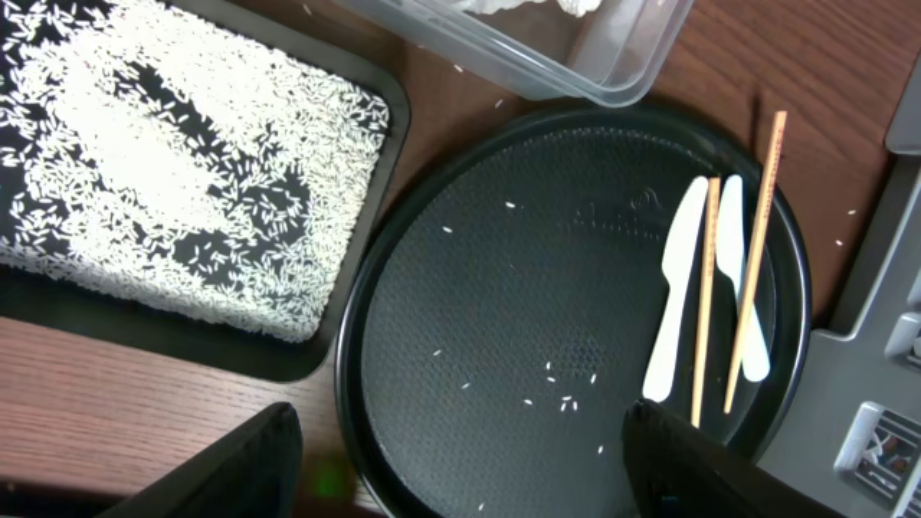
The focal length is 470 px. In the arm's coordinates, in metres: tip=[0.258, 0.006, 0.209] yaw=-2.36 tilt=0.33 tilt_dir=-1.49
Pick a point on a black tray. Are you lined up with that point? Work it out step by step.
Black tray: pixel (39, 301)
Going straight down, the gripper lands at: (391, 248)
Error right in the picture ~ -0.192 m
Error up in the picture ~ -0.023 m
Picture right, in the arm's axes = (cos(yaw), sin(yaw)) = (cos(-2.36), sin(-2.36)) = (-0.710, -0.704)
Picture up, in the arm's axes = (-sin(yaw), cos(yaw)) = (0.704, -0.710)
Move = error right * picture right + error up * picture up = -0.192 * (-0.710, -0.704) + (-0.023) * (0.704, -0.710) = (0.120, 0.151) m
Target = tip + move = (0.258, 0.006) + (0.120, 0.151) = (0.378, 0.157) m
Distance to move = sqrt(0.120**2 + 0.151**2) = 0.193 m
Lined up (within 0.02 m)? 0.193 >= 0.02, so no
